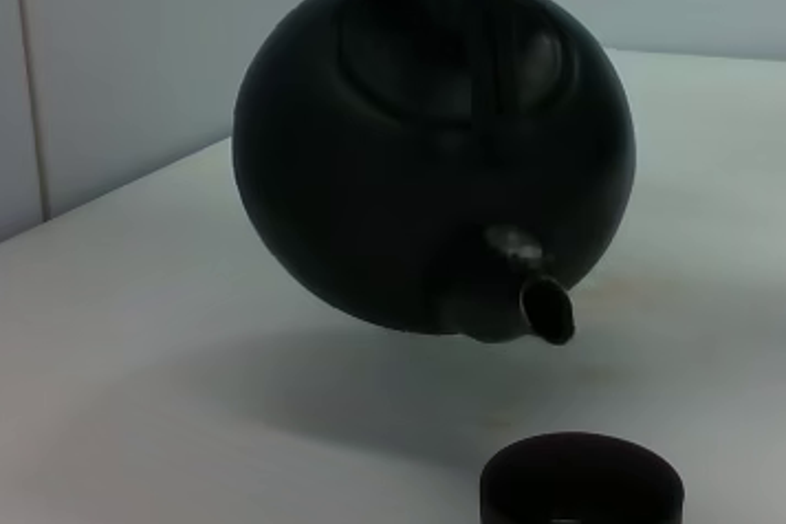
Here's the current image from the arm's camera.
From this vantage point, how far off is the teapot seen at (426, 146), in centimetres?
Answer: About 38.1 cm from the camera.
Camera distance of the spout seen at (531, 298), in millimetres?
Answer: Somewhere near 366 mm.
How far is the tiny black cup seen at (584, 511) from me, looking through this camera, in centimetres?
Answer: The depth is 36.6 cm.
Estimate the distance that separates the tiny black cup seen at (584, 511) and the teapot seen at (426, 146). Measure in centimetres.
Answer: roughly 10.8 cm
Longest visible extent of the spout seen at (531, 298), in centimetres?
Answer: Probably 3.7 cm.
